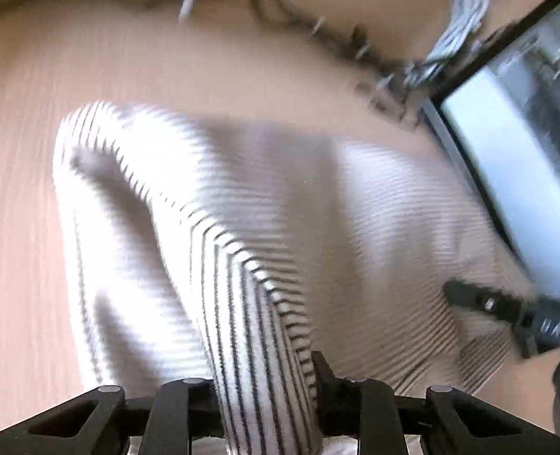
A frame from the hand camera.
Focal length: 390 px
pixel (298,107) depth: 12 in
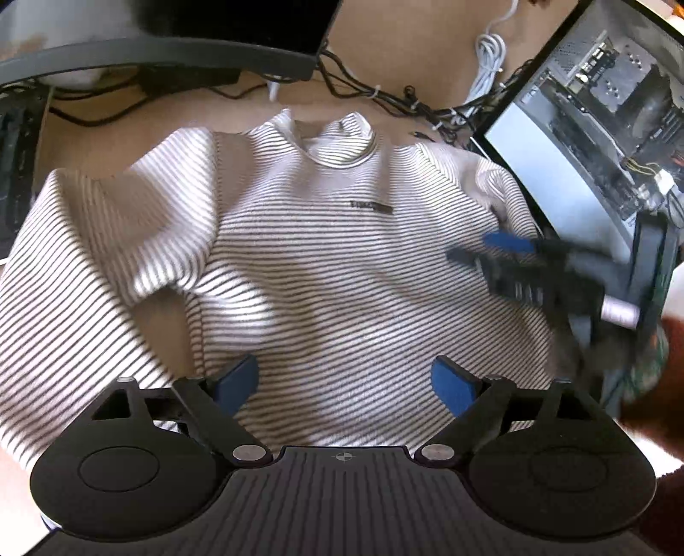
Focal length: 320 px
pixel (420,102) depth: 17 in
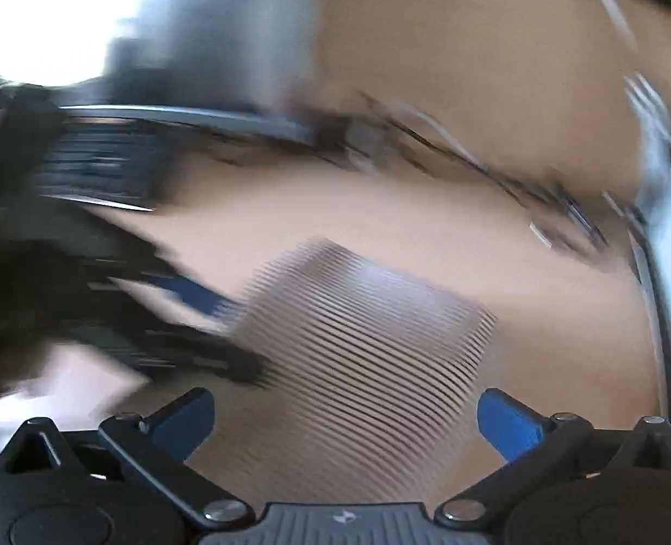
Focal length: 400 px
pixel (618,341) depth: 9 in
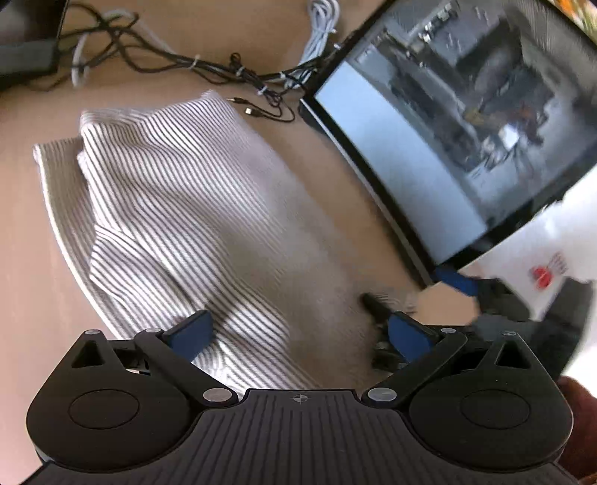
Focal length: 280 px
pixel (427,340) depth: 4 in
